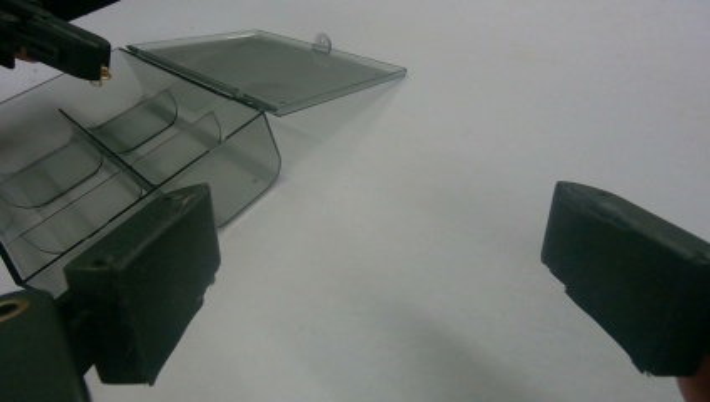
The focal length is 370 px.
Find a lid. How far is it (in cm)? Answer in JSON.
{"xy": [282, 74], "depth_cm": 29.9}
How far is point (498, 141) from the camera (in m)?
0.21
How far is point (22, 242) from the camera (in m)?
0.21
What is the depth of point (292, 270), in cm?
17.3
